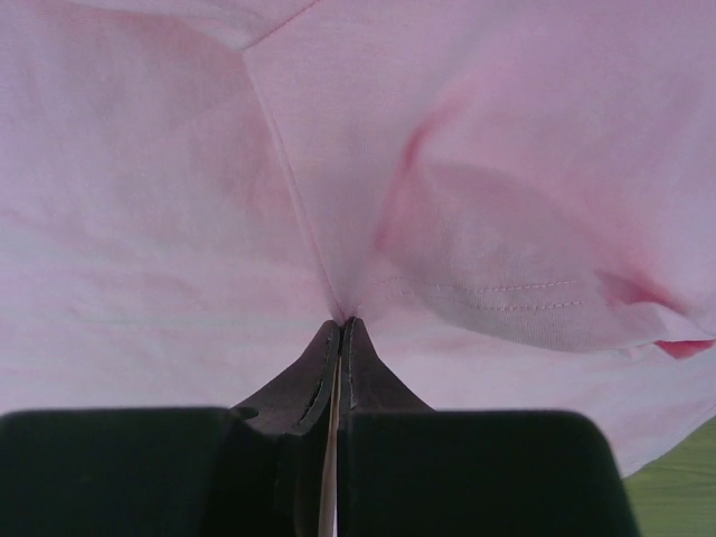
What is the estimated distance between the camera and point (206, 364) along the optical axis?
205mm

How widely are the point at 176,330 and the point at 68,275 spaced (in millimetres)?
46

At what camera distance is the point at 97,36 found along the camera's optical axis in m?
0.121

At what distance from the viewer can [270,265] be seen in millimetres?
173

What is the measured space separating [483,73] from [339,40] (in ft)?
0.143

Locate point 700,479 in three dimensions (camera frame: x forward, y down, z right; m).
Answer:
(0.267, 0.127, 0.208)

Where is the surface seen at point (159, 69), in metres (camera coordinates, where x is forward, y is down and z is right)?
(0.127, -0.059, -0.058)

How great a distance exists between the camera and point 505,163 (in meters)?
0.149

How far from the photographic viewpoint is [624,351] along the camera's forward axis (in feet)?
0.651

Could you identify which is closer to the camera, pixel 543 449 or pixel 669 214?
pixel 543 449

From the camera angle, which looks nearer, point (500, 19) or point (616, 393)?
point (500, 19)

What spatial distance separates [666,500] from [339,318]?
0.861 ft

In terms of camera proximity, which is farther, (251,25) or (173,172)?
(173,172)

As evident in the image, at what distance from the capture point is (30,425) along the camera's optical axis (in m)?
0.033

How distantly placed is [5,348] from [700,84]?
0.281 m

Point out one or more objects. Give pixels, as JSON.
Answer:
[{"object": "pink shirt", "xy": [347, 309]}]

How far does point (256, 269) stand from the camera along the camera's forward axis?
173mm

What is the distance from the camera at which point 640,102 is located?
135 mm
